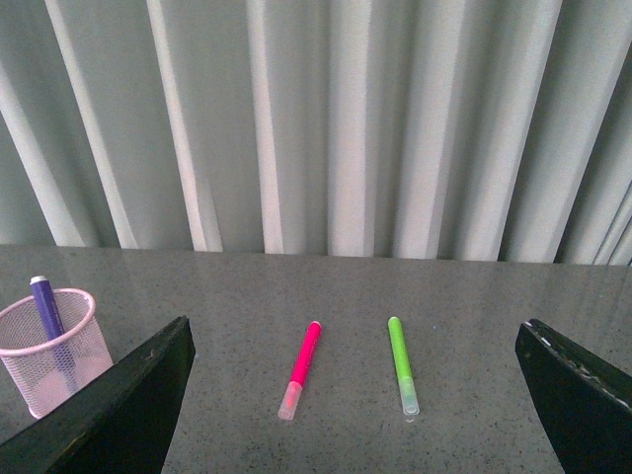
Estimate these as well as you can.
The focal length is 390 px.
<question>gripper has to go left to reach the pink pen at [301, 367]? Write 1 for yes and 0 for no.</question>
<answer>1</answer>
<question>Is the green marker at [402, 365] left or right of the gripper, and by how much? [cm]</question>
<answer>8.4 centimeters to the right.</answer>
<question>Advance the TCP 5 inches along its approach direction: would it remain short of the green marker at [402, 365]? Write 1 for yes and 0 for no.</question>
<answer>1</answer>
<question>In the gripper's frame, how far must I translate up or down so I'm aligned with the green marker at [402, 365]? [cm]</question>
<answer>25.9 centimeters down.</answer>
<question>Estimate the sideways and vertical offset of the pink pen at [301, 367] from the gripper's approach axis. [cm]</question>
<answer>2.5 centimeters to the left, 26.1 centimeters down.</answer>
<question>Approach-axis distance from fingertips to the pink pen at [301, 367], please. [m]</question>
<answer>About 0.224 meters.</answer>
